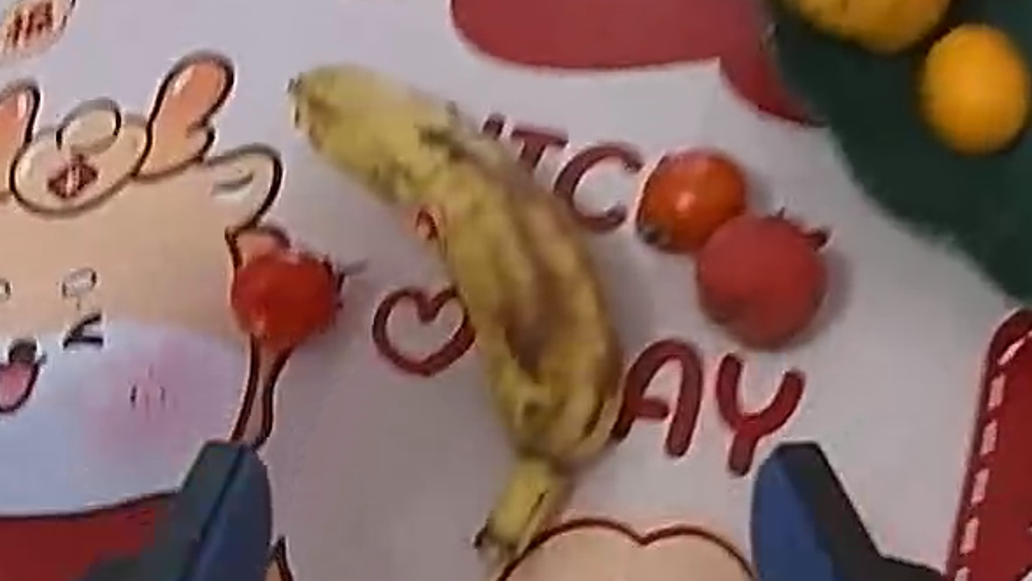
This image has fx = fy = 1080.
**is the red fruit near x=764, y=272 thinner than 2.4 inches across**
Yep

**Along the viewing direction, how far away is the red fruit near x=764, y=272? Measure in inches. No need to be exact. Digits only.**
10

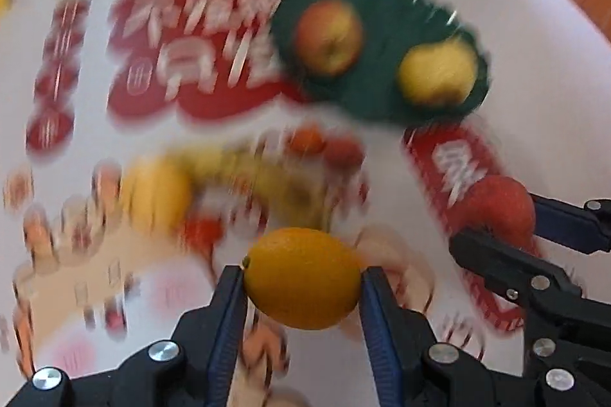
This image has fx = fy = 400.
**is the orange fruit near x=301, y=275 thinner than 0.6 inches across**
Nope

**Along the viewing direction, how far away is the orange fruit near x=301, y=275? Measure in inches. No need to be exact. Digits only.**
4

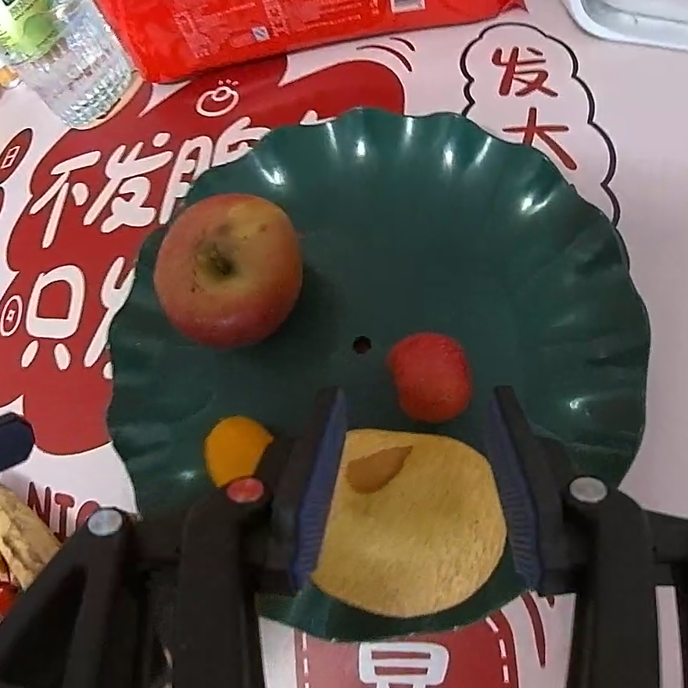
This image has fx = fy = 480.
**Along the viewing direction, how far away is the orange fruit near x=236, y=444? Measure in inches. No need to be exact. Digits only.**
7

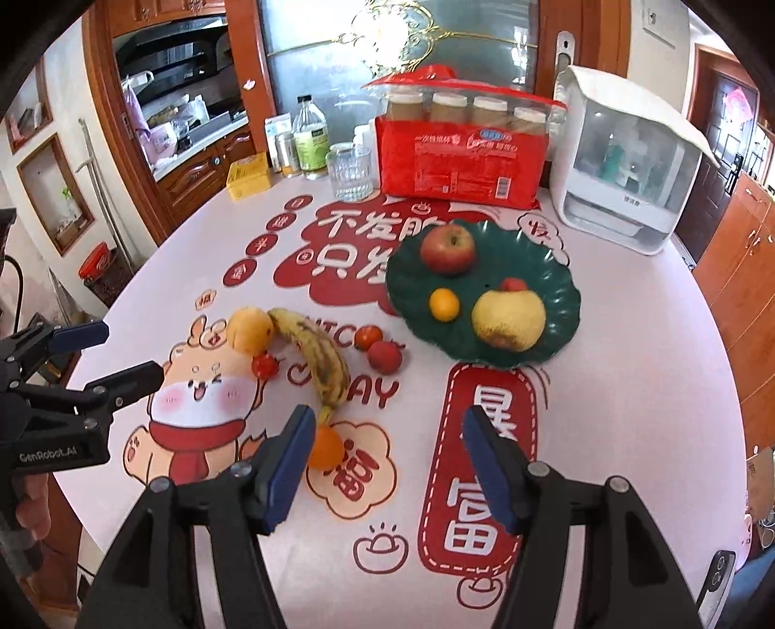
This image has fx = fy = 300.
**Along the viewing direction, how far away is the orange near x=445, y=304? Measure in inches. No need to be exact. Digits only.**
12

